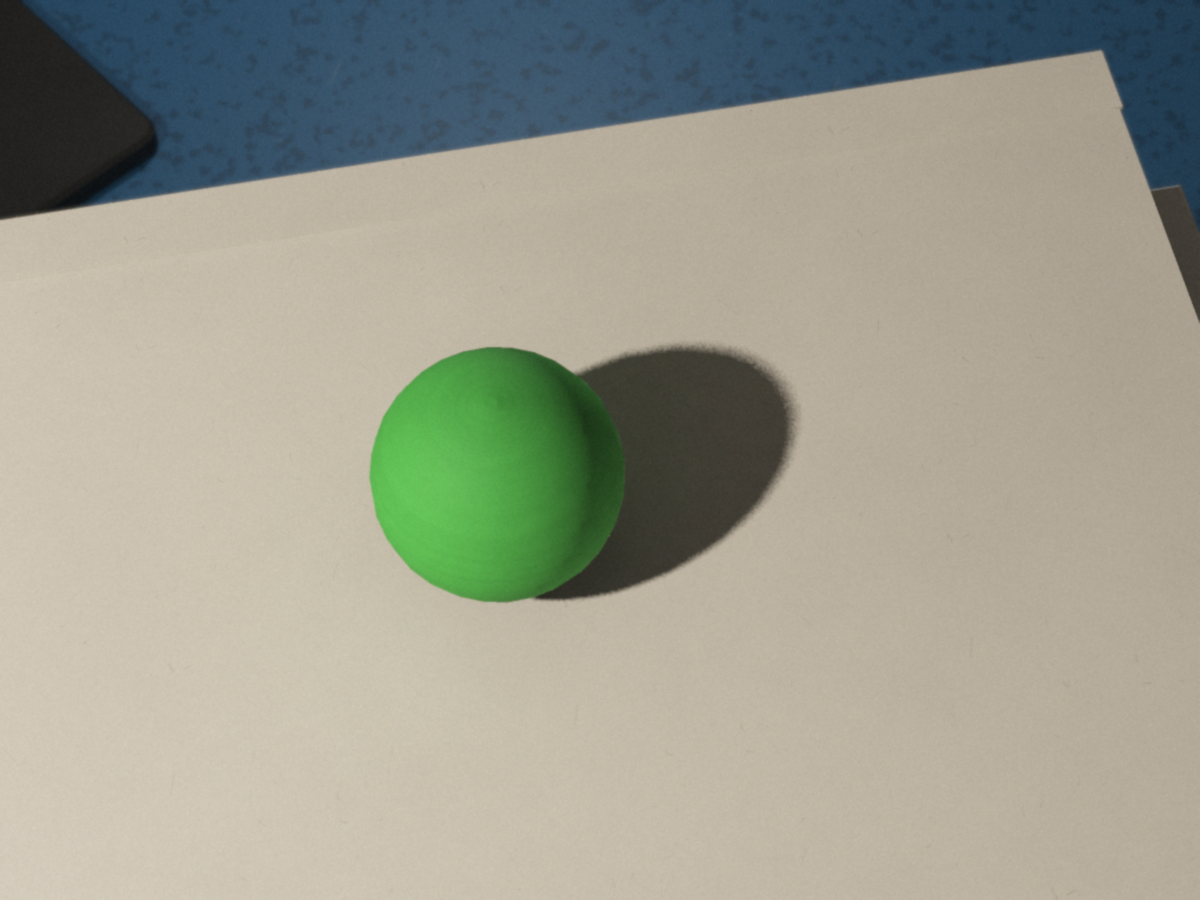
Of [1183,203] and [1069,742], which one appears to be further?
[1183,203]

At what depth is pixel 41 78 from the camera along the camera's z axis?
107.5 cm

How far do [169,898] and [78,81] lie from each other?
0.715 m

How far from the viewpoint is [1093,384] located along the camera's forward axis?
0.454 m

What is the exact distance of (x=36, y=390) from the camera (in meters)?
0.458

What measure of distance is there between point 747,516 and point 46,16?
0.738 m

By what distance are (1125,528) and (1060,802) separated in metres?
0.051

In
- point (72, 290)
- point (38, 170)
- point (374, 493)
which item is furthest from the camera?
point (38, 170)

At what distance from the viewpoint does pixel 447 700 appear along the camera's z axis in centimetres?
42.4

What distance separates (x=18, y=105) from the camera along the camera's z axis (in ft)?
3.503

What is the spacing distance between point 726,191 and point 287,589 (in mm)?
108

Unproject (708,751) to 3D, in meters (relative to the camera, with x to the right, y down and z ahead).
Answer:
(0.017, 0.047, 0.418)

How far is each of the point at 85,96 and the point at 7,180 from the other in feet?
0.162

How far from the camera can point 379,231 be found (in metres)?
0.475

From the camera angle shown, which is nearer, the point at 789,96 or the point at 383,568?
the point at 383,568

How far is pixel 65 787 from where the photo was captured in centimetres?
41.7

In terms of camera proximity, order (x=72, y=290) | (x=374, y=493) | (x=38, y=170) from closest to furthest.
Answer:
1. (x=374, y=493)
2. (x=72, y=290)
3. (x=38, y=170)

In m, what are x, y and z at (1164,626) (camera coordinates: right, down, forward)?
(0.089, 0.028, 0.428)

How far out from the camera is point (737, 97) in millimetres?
1077

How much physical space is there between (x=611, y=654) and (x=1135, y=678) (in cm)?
8.2

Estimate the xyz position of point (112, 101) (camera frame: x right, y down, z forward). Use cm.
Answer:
(-19.2, -13.7, 106.8)

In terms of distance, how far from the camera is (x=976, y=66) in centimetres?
108.2

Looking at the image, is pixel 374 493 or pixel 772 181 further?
pixel 772 181
